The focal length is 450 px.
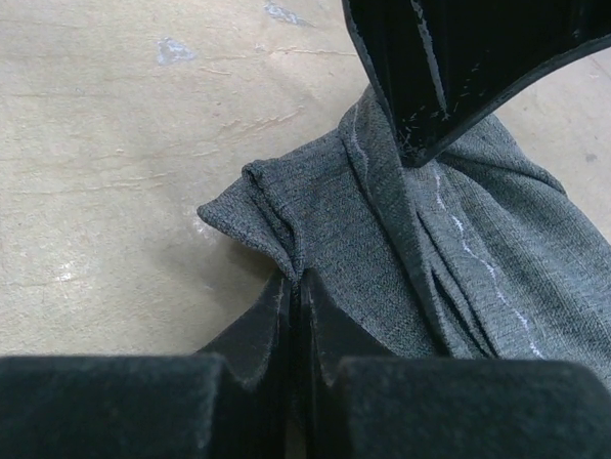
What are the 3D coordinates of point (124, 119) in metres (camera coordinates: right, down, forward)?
(-0.070, -0.042, 0.170)

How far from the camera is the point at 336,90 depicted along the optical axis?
0.216 meters

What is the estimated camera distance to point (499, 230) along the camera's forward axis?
181 mm

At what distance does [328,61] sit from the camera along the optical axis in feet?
0.739

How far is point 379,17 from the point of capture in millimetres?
139

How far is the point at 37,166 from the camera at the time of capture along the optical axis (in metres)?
0.149

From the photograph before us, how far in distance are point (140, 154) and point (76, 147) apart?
0.072ft

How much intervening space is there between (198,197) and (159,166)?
0.019 m

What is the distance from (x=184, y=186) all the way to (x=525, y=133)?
0.190 meters

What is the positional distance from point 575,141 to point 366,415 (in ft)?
0.923

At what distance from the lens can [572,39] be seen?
0.364ft

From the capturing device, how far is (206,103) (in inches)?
7.35

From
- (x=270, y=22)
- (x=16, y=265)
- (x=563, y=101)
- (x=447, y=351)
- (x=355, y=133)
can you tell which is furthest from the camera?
(x=563, y=101)

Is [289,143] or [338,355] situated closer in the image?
[338,355]

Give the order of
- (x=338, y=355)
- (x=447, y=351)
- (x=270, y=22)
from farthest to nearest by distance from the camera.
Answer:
(x=270, y=22)
(x=447, y=351)
(x=338, y=355)

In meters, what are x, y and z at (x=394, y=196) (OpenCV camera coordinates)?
(0.032, -0.012, 0.163)

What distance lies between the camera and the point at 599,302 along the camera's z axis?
0.176 meters

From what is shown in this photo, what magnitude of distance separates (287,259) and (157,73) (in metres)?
0.103

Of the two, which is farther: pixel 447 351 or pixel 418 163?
pixel 418 163

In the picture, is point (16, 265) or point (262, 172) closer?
point (16, 265)

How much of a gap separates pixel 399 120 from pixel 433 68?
26 mm

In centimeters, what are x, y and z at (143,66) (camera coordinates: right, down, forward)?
(-6.8, -6.9, 18.6)

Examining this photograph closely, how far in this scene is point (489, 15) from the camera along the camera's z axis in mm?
123
